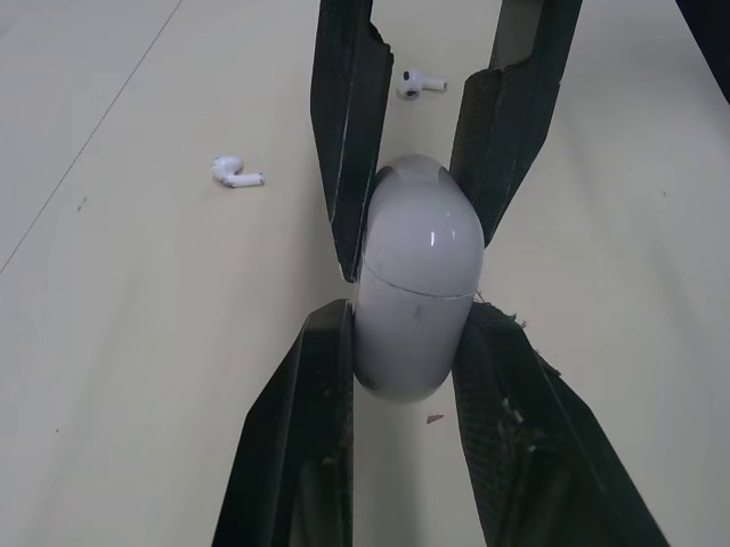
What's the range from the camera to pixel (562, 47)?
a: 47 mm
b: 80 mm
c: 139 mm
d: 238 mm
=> b
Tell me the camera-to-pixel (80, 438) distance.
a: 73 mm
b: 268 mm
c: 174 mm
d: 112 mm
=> c
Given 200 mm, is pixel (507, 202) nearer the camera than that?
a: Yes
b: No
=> a
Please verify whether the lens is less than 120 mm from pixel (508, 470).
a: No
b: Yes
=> b
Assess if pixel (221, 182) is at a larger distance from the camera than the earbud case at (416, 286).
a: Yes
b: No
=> a
